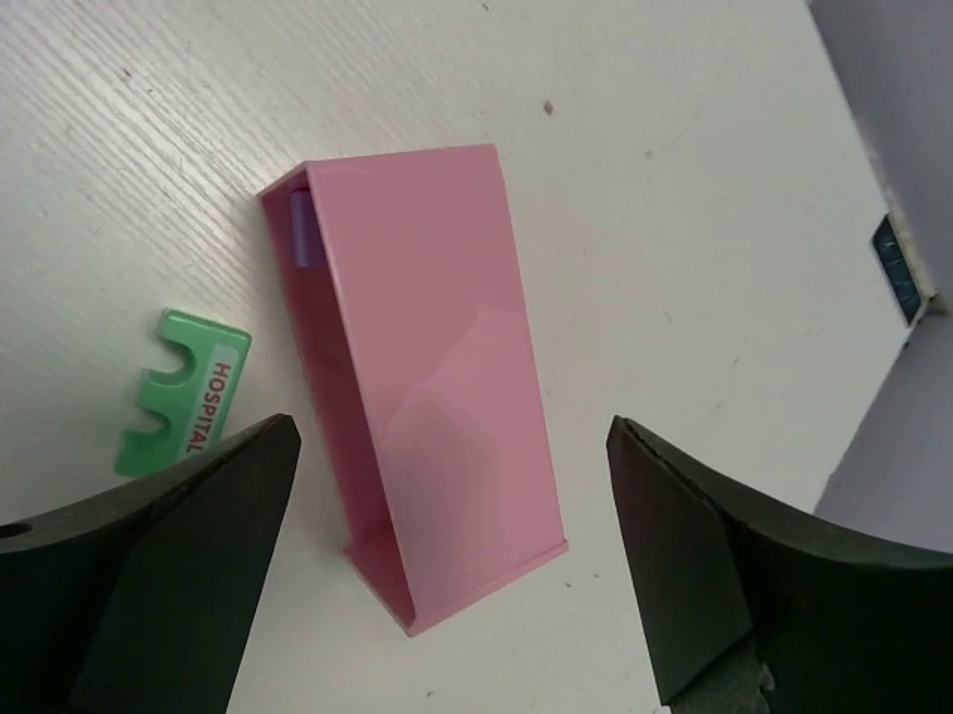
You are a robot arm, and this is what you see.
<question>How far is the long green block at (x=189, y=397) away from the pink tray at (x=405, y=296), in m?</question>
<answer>About 0.086 m, straight-line.</answer>
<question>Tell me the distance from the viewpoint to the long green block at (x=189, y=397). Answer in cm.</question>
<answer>Its depth is about 20.4 cm.</answer>
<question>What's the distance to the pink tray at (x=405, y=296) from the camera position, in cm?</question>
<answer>The camera is 19.3 cm from the pink tray at (x=405, y=296).</answer>
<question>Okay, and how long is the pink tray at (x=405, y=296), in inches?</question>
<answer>Probably 6.4 in.</answer>
